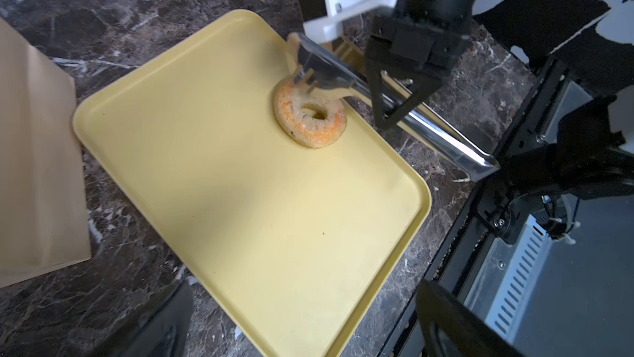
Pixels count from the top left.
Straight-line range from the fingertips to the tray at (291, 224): 18.9 cm.
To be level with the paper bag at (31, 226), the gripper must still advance 8.8 cm.
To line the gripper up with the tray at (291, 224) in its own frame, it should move 1.6 cm left and 10.5 cm down.
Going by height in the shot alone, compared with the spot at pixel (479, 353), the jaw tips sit higher.
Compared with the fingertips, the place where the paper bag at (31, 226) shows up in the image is higher.
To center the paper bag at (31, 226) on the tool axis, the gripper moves 22.8 cm left and 4.7 cm down.
